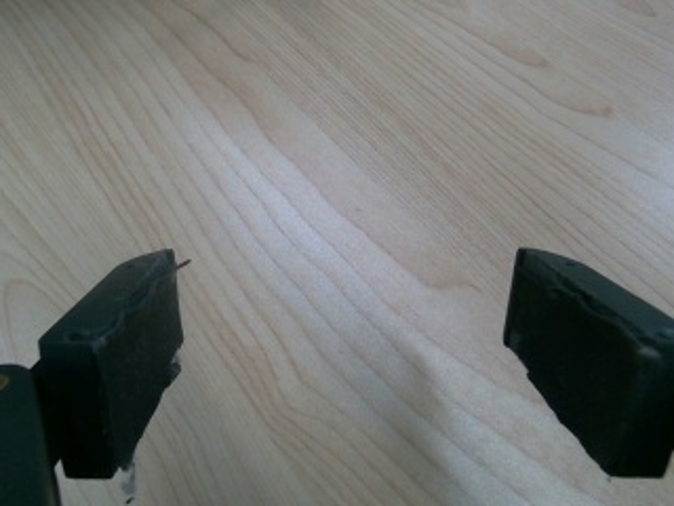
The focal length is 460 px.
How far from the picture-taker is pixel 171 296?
9.0 cm

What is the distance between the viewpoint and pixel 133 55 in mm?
201

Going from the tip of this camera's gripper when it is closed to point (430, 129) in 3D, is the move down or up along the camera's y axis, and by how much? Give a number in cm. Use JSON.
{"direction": "up", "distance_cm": 5.7}

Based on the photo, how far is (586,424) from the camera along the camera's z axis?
0.079 m

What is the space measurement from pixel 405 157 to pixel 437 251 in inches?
1.63

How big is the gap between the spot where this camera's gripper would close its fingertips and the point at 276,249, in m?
0.060

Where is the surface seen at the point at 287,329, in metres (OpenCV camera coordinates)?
(-0.017, 0.026, 0.157)

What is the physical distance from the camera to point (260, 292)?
16.2 centimetres

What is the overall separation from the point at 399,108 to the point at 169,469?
0.522ft

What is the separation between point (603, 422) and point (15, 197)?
203 millimetres

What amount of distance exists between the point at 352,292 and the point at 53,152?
13.6cm

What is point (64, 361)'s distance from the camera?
61mm

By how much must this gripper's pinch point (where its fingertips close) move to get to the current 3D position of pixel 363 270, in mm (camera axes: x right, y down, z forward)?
(8, 0, 53)

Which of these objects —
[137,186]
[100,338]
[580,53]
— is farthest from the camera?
[580,53]

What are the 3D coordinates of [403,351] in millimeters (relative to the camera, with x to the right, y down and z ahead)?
(22, 33, 156)

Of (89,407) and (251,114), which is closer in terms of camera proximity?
(89,407)

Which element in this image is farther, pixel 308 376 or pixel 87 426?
pixel 308 376

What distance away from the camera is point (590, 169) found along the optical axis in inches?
7.24

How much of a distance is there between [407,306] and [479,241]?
37 millimetres

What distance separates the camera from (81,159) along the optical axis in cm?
18.1

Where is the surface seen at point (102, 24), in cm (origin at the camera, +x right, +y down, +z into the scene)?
(-11.1, -10.8, 20.8)

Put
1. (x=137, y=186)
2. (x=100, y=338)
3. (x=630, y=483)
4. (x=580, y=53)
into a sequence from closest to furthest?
(x=100, y=338) → (x=630, y=483) → (x=137, y=186) → (x=580, y=53)

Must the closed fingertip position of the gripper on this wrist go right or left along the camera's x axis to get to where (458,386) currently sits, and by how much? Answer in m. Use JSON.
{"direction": "right", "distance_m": 0.038}

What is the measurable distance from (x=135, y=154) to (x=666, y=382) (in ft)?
0.596

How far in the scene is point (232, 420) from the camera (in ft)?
0.477

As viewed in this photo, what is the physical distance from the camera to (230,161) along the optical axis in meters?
0.181

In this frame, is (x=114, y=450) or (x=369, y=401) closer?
(x=114, y=450)
